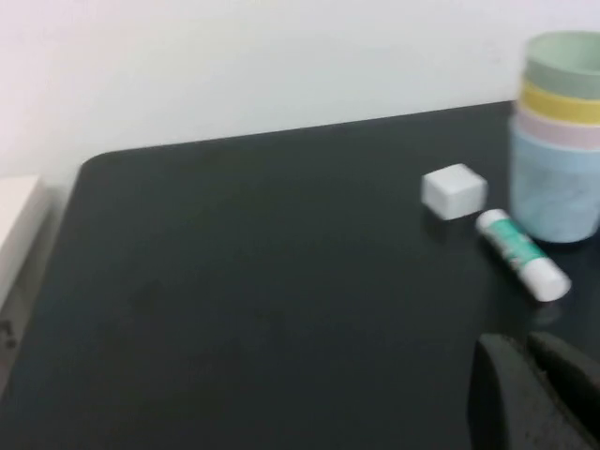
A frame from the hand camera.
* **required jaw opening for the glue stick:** 22mm
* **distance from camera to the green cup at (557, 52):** 398mm
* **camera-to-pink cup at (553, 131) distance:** 379mm
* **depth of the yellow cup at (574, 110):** 362mm
